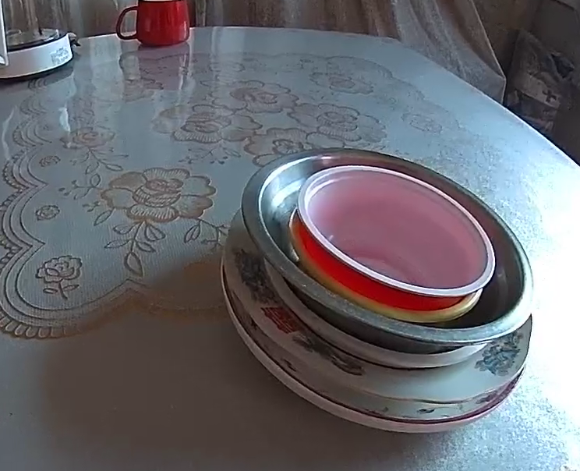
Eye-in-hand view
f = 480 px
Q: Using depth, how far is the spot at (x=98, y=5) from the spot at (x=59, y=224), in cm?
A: Around 167.3 cm, point to point.
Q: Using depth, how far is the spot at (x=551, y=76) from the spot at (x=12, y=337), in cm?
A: Around 287.7 cm, point to point.
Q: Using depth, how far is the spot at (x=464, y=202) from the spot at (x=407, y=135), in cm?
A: Around 27.2 cm, point to point.
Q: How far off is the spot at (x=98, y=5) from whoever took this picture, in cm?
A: That's 163.7 cm.
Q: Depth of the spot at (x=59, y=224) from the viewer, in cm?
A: Looks like 34.2 cm.
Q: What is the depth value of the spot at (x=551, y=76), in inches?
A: It's 92.4 in away.
